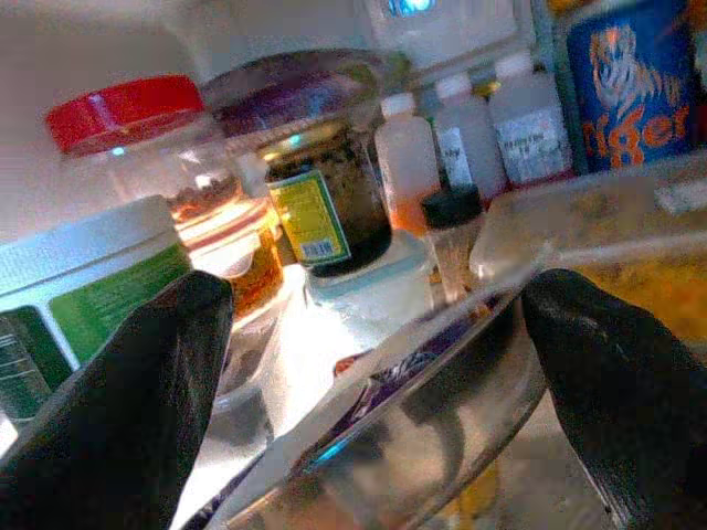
> Is it the case that point (119, 222) is closer to the camera than point (611, 362)?
No.
> What's the range from the camera to point (635, 351)? No need to be exact. Tell me briefly.
It's about 0.06 m away.
> What depth would a depth sensor at the camera report for point (198, 72)? No need to be exact. Tell me briefly.
Looks like 0.42 m.
> Distance of point (611, 362) relative to point (198, 72)? No need to be exact. Tell me briefly.
Around 0.44 m.
> Point (591, 50) closer than 0.5 m to the lens?
Yes.
> Estimate the true distance between point (70, 151) and point (557, 138). No need to be exact. Tell me briefly.
Straight line: 0.29 m.
